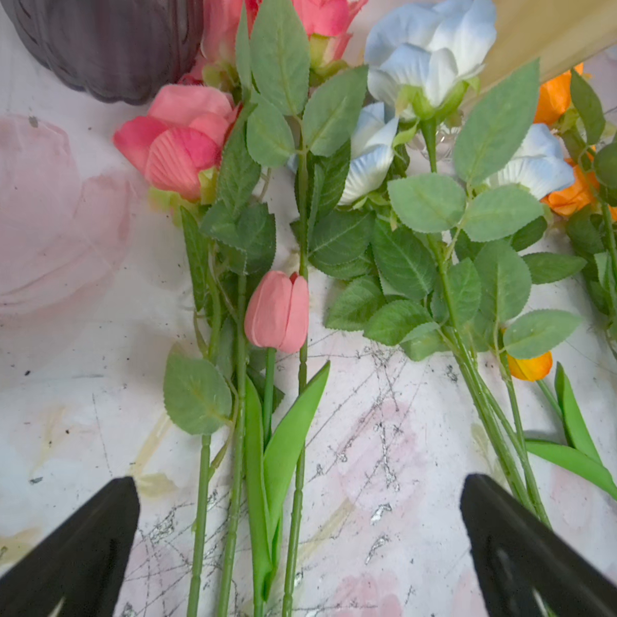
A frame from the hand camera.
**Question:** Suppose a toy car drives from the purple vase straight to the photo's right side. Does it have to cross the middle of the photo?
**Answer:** Yes

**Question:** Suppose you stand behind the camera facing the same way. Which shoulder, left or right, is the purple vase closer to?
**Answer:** Left

